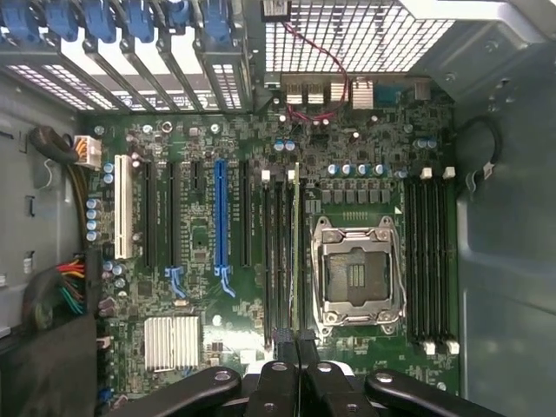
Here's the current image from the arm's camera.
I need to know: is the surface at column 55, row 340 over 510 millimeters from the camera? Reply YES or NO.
NO
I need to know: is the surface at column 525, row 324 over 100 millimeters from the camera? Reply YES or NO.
YES
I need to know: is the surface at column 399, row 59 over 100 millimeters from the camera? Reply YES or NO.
YES
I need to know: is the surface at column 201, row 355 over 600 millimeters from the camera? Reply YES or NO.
NO
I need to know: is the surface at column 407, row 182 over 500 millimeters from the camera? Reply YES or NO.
NO
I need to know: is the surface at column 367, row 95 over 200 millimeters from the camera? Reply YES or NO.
YES
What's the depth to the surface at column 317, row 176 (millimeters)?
~300 millimeters
